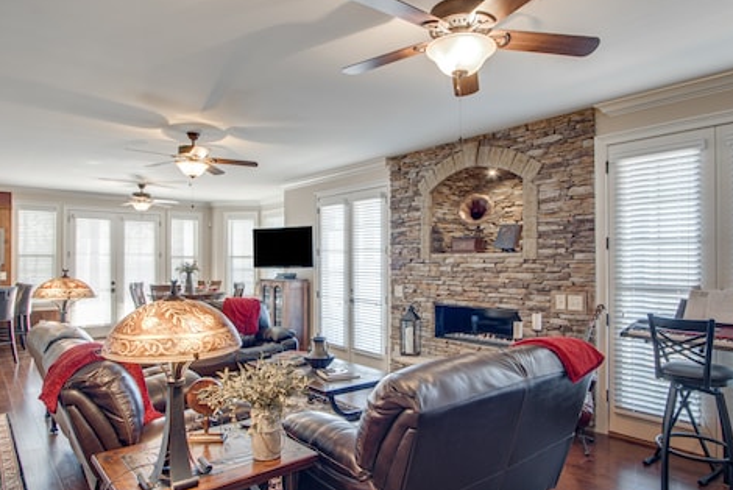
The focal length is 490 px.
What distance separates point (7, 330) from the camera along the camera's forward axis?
7.55 m

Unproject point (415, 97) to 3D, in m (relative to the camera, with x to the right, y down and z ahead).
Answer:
(0.38, -1.15, 3.83)

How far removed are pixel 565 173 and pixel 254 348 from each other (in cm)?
378

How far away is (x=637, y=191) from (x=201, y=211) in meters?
8.28

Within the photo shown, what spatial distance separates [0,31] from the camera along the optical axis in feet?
8.79

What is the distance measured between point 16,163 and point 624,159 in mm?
6852

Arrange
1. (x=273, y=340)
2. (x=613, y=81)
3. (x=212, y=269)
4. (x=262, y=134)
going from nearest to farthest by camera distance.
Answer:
(x=613, y=81) < (x=262, y=134) < (x=273, y=340) < (x=212, y=269)

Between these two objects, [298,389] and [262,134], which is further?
[262,134]

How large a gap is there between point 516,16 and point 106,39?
7.42ft

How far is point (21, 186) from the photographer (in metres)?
8.03

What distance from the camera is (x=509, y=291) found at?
15.3ft

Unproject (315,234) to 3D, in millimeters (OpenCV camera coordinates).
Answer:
(-759, -151, 7347)

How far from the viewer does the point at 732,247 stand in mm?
3360

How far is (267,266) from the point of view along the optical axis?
803 cm

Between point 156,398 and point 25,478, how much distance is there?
105cm

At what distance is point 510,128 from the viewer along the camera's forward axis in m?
4.72

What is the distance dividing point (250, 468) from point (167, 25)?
2.24 meters

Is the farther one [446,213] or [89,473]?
[446,213]

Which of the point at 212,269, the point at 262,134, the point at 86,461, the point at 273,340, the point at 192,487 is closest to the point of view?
the point at 192,487

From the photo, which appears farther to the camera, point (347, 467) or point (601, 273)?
point (601, 273)

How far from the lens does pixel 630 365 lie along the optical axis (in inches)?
152

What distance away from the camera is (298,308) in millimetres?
7525

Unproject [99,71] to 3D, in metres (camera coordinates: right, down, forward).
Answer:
(-1.74, -1.13, 3.21)
